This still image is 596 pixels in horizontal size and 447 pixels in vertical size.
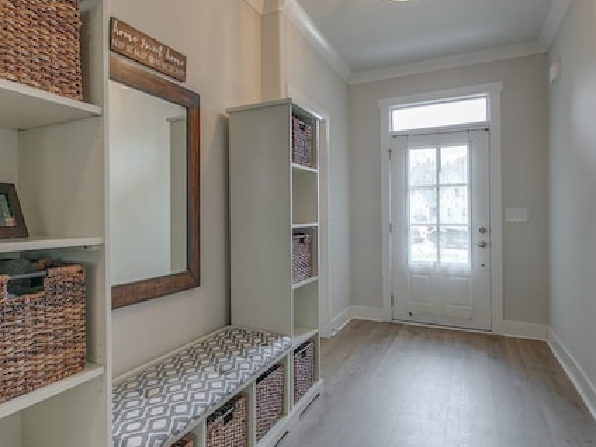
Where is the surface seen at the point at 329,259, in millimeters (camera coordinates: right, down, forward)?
(273, 332, 3995)

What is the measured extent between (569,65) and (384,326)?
2685 millimetres

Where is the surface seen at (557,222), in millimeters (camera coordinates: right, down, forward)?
(2043, -9, 3676)

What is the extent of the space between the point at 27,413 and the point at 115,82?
127cm

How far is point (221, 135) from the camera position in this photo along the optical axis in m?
2.44

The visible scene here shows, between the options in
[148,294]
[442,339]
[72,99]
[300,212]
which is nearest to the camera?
[72,99]

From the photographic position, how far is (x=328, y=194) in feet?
12.9

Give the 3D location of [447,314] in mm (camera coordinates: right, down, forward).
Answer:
(1447, 893, 4411)

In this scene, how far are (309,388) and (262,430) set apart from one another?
2.03ft

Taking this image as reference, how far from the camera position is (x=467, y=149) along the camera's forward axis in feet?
14.1

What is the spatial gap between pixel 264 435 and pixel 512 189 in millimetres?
3305

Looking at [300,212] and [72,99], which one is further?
[300,212]

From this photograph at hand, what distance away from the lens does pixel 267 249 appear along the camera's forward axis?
7.81ft

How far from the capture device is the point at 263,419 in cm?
209

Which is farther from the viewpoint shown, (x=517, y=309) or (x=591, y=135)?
(x=517, y=309)

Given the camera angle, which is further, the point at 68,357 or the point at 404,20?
the point at 404,20

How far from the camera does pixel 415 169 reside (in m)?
4.47

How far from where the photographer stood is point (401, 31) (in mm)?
3642

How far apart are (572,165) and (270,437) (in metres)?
2.69

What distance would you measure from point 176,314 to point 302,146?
4.07ft

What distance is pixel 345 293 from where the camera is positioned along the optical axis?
15.0 ft

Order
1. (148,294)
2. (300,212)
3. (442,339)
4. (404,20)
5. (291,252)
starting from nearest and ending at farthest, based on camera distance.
(148,294) < (291,252) < (300,212) < (404,20) < (442,339)

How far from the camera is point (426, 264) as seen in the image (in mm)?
4485
